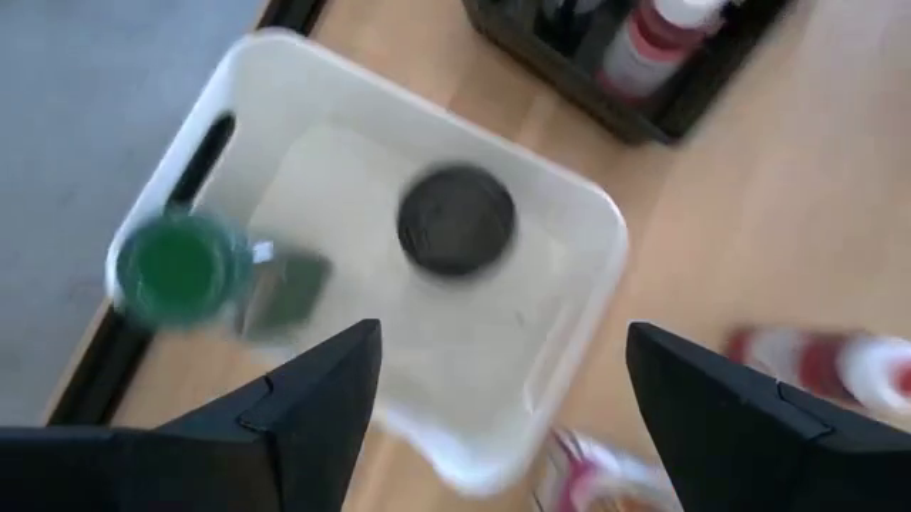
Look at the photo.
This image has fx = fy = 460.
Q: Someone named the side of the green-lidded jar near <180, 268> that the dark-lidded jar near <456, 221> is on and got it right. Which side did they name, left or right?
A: right
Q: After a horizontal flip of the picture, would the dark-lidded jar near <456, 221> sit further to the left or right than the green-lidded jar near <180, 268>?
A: left
